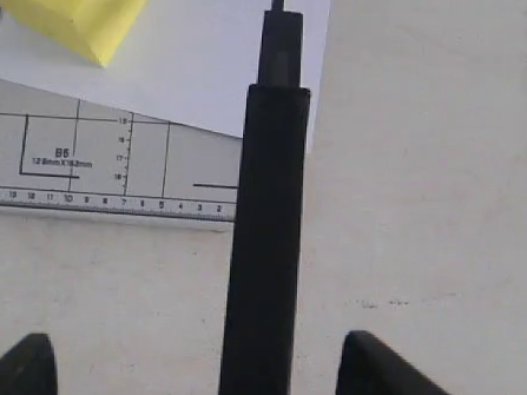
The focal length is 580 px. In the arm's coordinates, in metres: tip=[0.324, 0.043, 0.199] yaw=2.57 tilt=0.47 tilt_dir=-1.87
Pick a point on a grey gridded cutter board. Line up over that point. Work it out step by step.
Grey gridded cutter board: pixel (11, 145)
Going straight down, the gripper lands at: (208, 354)
Gap right in the picture ~ -0.125 m
Gap up in the picture ~ 0.087 m
Picture right, in the arm's axes = (cos(yaw), sin(yaw)) = (cos(2.57), sin(2.57)) = (-0.841, 0.541)
Picture up, in the arm's axes = (-sin(yaw), cos(yaw)) = (-0.541, -0.841)
Move = gap right * picture right + gap up * picture up = -0.125 * (-0.841, 0.541) + 0.087 * (-0.541, -0.841) = (0.058, -0.141) m
New position = tip + move = (0.324, 0.043) + (0.058, -0.141) = (0.382, -0.098) m
Distance to move = sqrt(0.058**2 + (-0.141)**2) = 0.152 m
Already lined up (within 0.02 m)? 0.152 >= 0.02, so no
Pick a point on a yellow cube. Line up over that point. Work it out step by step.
Yellow cube: pixel (85, 4)
Going straight down, the gripper lands at: (208, 354)
Gap right in the picture ~ -0.067 m
Gap up in the picture ~ 0.138 m
Picture right, in the arm's axes = (cos(yaw), sin(yaw)) = (cos(2.57), sin(2.57)) = (-0.841, 0.541)
Picture up, in the arm's axes = (-sin(yaw), cos(yaw)) = (-0.541, -0.841)
Move = gap right * picture right + gap up * picture up = -0.067 * (-0.841, 0.541) + 0.138 * (-0.541, -0.841) = (-0.018, -0.152) m
New position = tip + move = (0.324, 0.043) + (-0.018, -0.152) = (0.306, -0.109) m
Distance to move = sqrt((-0.018)**2 + (-0.152)**2) = 0.153 m
Already lined up (within 0.02 m)? 0.153 >= 0.02, so no
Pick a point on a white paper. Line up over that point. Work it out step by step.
White paper: pixel (184, 65)
Going straight down, the gripper lands at: (208, 354)
Gap right in the picture ~ -0.031 m
Gap up in the picture ~ 0.131 m
Picture right, in the arm's axes = (cos(yaw), sin(yaw)) = (cos(2.57), sin(2.57)) = (-0.841, 0.541)
Picture up, in the arm's axes = (-sin(yaw), cos(yaw)) = (-0.541, -0.841)
Move = gap right * picture right + gap up * picture up = -0.031 * (-0.841, 0.541) + 0.131 * (-0.541, -0.841) = (-0.045, -0.127) m
New position = tip + move = (0.324, 0.043) + (-0.045, -0.127) = (0.279, -0.084) m
Distance to move = sqrt((-0.045)**2 + (-0.127)**2) = 0.135 m
Already lined up (within 0.02 m)? 0.135 >= 0.02, so no
